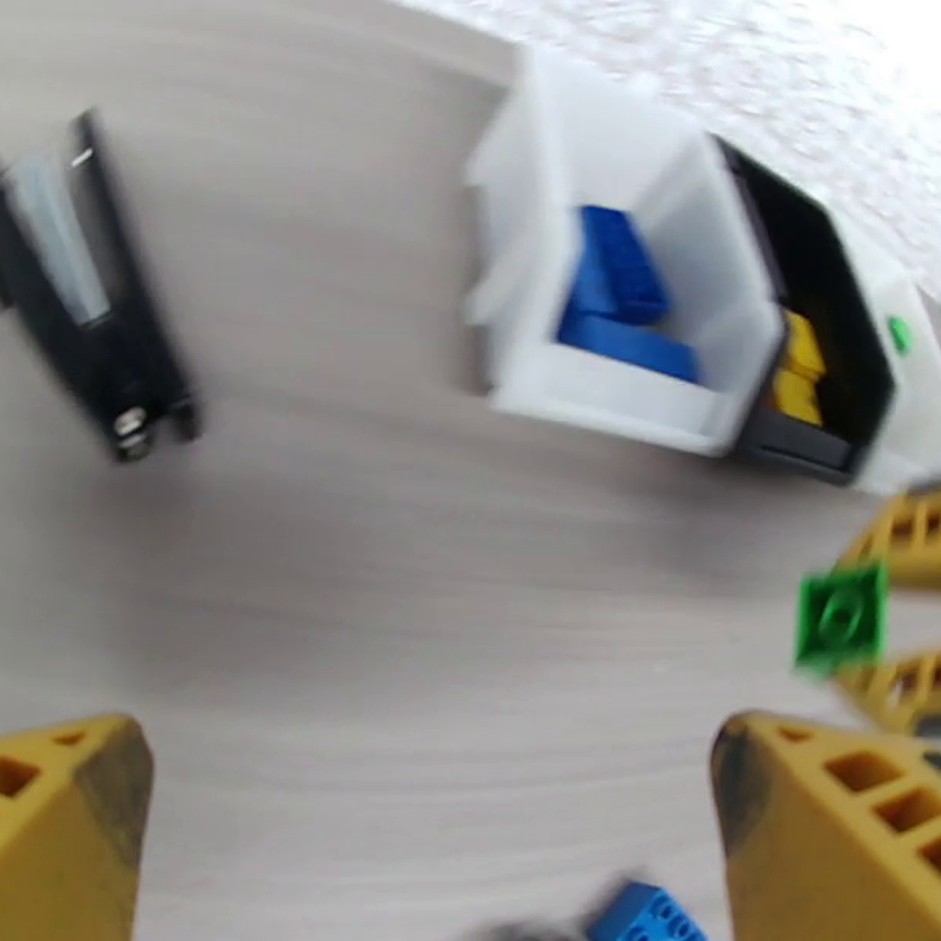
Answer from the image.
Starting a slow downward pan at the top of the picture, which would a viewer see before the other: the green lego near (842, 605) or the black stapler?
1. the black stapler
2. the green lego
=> 1
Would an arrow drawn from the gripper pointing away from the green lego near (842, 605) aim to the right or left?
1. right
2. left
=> 2
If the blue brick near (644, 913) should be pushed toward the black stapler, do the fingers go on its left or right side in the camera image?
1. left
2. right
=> 2
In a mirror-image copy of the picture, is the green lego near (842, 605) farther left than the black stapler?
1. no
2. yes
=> 2
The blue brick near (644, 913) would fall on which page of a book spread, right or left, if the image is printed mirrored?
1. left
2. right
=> 1
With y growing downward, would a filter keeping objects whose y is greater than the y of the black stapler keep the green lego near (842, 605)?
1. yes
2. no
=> 1
